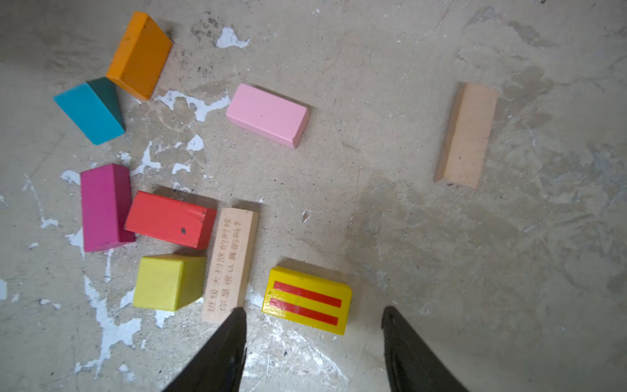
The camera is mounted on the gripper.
Suppose the plain tan plank seen at (x=466, y=136) gets towed away from the plain yellow cube seen at (x=167, y=282). Which side of the plain tan plank seen at (x=466, y=136) is at the back, left or right?
(A) right
(B) left
(B)
Would the plain tan plank seen at (x=466, y=136) be in the half of this photo touching the neighbouring image if the neighbour went on the right?
(A) yes
(B) no
(A)
If you pan a magnifier upward starting at the photo's bottom edge, which of the red cuboid seen at (x=170, y=220) or the plain tan plank seen at (x=466, y=136) does it pass over first?
(A) the red cuboid
(B) the plain tan plank
(A)
